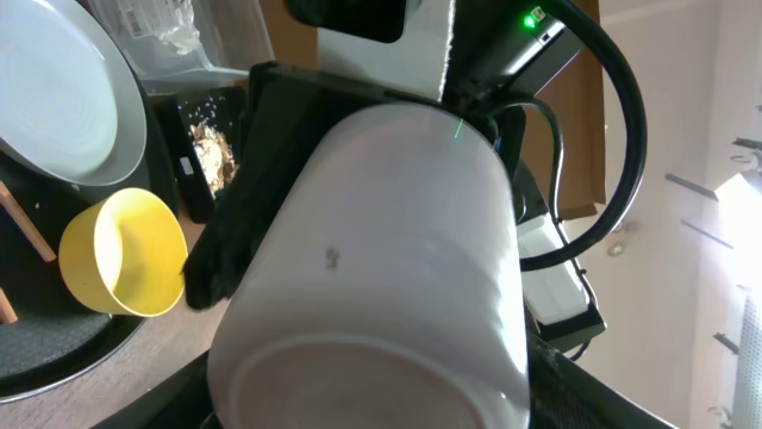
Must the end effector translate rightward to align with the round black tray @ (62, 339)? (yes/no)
no
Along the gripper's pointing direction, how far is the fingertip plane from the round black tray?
16.0 centimetres
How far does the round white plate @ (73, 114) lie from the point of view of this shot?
36.1 centimetres
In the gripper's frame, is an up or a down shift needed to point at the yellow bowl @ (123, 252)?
down
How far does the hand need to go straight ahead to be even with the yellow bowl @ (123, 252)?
25.7 centimetres
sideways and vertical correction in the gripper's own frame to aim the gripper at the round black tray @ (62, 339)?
left by 25.6 centimetres / down by 15.2 centimetres
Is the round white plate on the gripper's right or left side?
left
